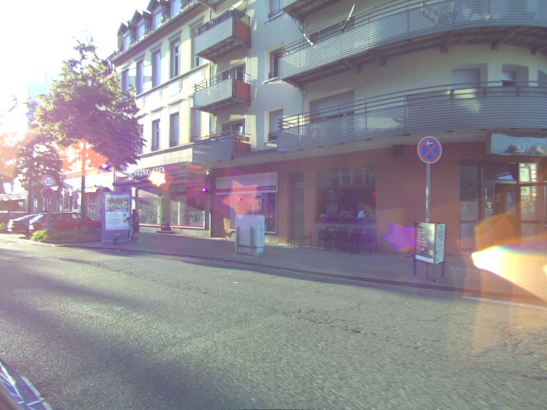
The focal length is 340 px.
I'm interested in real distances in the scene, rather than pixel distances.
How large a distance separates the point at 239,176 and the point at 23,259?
9.36 m

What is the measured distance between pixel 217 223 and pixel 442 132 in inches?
475

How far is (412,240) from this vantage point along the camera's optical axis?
37.8ft

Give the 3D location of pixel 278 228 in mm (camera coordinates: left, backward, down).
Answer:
(-238, -18286, 1242)

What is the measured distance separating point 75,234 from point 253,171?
30.8 ft

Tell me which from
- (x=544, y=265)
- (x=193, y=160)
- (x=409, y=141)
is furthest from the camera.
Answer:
(x=193, y=160)

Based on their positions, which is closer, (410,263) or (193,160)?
(410,263)

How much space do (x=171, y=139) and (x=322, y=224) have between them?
42.4 feet

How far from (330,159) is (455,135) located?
4.66 m

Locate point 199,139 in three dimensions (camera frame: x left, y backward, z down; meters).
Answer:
(4.37, -20.16, -3.76)

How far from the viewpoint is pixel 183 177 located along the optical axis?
18.2 m

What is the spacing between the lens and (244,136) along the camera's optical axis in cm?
1661

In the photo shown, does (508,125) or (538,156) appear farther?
(538,156)

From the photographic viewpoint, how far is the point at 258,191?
1628cm

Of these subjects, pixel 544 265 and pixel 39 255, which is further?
pixel 39 255

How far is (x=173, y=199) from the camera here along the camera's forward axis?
21.6 meters

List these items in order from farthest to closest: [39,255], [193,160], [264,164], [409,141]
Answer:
[193,160] > [264,164] > [39,255] > [409,141]

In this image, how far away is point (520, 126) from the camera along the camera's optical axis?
32.0ft

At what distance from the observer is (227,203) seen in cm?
1801

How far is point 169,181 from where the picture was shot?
1931cm

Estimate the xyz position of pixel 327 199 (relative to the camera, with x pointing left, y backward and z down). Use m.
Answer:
(-2.21, -14.11, -0.24)

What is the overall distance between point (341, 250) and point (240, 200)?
8.26 m

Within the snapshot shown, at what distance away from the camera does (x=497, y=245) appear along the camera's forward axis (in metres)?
13.5
